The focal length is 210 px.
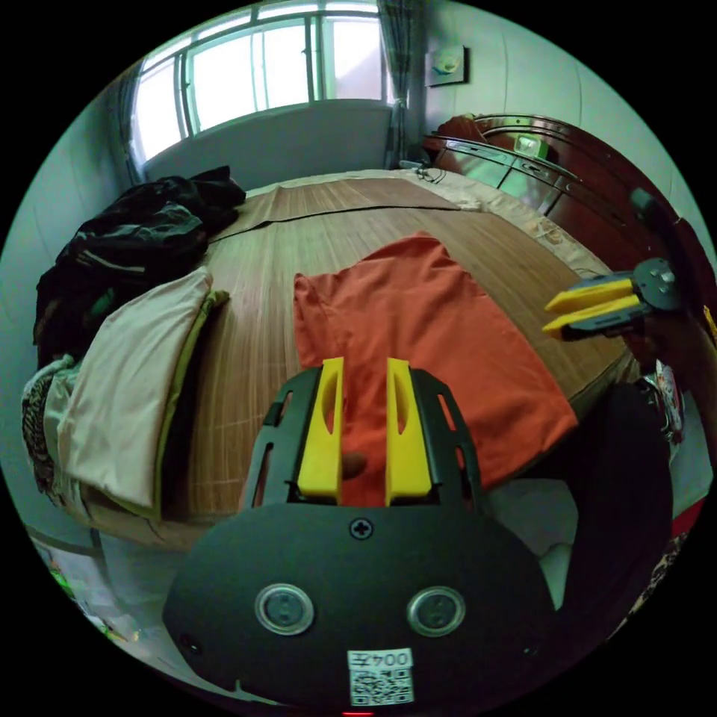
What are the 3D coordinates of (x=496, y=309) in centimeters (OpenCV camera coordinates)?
(28.8, -11.9, 38.4)

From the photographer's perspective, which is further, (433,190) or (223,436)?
(433,190)

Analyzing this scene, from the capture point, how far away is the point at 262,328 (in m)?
0.383

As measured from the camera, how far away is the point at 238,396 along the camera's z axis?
30.3 cm

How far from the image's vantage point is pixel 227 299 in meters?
0.448

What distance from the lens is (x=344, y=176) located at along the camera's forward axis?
4.096 ft

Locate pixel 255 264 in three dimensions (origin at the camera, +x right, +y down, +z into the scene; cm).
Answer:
(-30.4, -29.1, 52.5)

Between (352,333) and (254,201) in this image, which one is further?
(254,201)

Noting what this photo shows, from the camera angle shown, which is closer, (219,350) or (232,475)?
(232,475)

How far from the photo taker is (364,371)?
0.311 meters

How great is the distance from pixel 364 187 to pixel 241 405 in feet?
4.449

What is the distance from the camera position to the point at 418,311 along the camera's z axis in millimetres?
379

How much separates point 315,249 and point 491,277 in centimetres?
50.3

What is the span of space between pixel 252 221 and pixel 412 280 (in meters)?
0.812

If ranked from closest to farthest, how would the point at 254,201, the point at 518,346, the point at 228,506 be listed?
1. the point at 228,506
2. the point at 518,346
3. the point at 254,201

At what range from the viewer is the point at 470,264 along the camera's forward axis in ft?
1.667

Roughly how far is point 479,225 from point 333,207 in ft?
2.145

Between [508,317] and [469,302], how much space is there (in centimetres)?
10.7

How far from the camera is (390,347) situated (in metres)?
0.331

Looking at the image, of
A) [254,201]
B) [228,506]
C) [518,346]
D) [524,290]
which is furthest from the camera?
[254,201]

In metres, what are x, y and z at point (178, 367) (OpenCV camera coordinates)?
(-0.305, 0.004, 0.275)

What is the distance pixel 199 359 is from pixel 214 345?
0.146 ft

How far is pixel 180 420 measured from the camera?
0.255 meters
